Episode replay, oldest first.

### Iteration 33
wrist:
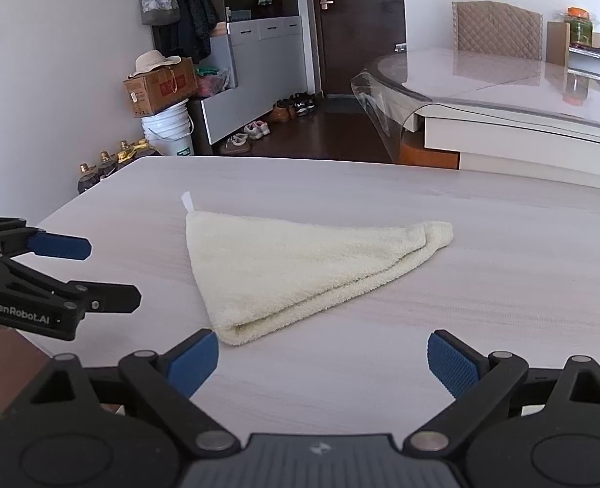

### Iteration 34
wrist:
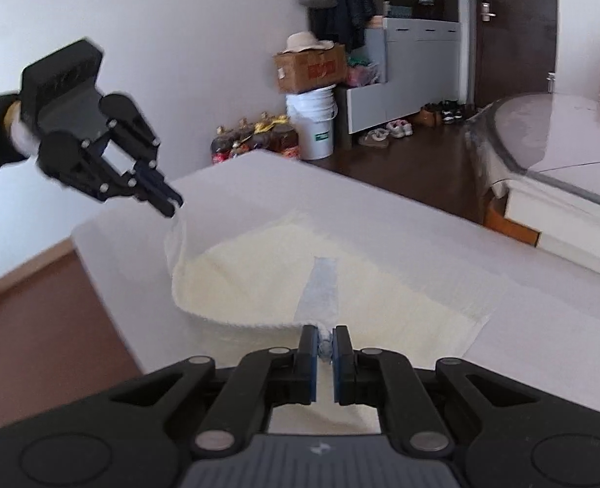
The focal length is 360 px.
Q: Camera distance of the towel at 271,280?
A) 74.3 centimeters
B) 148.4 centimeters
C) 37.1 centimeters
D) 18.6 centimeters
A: C) 37.1 centimeters
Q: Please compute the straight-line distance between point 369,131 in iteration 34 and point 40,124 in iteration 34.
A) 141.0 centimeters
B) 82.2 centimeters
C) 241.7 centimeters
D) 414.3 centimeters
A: C) 241.7 centimeters
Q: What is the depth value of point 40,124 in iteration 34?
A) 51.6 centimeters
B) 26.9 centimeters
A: B) 26.9 centimeters
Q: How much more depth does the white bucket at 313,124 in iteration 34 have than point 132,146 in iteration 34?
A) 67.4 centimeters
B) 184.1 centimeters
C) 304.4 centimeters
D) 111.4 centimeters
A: B) 184.1 centimeters
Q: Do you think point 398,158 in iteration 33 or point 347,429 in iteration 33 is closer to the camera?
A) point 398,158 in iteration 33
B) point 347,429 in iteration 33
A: B) point 347,429 in iteration 33
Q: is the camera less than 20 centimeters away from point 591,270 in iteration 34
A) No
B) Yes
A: A) No
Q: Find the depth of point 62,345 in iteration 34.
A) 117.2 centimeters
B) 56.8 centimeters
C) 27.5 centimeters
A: A) 117.2 centimeters
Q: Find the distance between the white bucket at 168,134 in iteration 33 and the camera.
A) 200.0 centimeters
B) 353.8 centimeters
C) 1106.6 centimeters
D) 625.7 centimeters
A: A) 200.0 centimeters
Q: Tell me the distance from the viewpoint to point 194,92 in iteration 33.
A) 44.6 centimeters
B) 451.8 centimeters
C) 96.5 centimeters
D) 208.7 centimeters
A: D) 208.7 centimeters
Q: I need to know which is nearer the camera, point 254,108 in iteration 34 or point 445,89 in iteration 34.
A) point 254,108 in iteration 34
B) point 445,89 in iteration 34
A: A) point 254,108 in iteration 34
